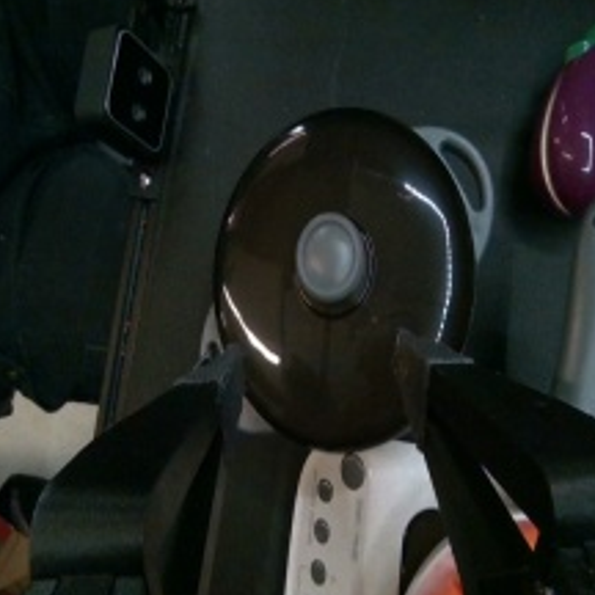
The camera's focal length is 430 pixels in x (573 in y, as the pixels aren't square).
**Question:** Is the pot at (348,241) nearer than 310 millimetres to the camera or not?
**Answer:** yes

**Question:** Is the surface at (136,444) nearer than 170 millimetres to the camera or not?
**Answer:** yes

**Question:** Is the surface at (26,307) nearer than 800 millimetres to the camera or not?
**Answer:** yes

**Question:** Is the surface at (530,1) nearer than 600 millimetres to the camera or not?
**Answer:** yes

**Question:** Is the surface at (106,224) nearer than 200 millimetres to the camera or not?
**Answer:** no

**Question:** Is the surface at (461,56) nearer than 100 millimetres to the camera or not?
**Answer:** no

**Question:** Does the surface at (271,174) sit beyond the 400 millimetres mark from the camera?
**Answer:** no

